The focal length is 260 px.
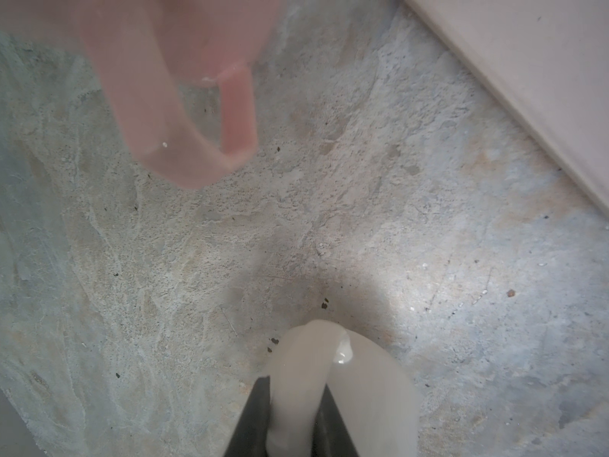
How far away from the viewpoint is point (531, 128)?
123mm

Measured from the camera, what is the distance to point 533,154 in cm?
12.5

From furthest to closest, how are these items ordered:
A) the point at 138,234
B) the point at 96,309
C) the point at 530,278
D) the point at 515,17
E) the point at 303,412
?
the point at 96,309, the point at 138,234, the point at 530,278, the point at 515,17, the point at 303,412

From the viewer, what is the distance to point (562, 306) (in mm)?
139

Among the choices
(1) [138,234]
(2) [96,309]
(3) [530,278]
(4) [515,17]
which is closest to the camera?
(4) [515,17]

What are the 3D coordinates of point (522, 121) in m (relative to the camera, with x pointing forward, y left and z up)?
(0.122, -0.097, 0.044)

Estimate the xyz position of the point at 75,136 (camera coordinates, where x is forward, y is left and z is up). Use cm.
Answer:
(16.3, 15.3, 5.7)

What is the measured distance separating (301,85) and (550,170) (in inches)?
4.81

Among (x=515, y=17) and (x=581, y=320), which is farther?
(x=581, y=320)

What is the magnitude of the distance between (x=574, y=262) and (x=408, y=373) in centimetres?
10.2

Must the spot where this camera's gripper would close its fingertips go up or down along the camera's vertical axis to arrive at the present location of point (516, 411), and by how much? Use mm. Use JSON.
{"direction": "down", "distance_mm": 49}

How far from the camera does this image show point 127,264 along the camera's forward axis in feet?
0.599

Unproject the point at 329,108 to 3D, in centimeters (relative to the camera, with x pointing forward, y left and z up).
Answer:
(13.4, -1.2, 5.7)

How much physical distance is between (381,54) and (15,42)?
0.222 metres

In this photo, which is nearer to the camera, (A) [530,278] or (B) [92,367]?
(A) [530,278]

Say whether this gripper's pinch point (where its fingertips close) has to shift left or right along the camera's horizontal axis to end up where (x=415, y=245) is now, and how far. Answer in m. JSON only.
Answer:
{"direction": "right", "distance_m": 0.066}

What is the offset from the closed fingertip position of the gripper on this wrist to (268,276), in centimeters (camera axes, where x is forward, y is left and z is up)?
(7.2, 1.8, 2.5)

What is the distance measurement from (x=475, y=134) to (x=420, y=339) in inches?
4.29

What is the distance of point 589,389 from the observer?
0.147 meters

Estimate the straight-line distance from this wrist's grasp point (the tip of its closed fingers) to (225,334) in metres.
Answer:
0.106

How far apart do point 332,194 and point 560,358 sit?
0.151 metres

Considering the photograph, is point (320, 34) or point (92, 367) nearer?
point (320, 34)

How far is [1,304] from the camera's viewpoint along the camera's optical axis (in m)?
0.222

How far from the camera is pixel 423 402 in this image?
0.167 m

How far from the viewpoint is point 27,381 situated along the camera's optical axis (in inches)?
9.73

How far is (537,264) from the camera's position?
136mm
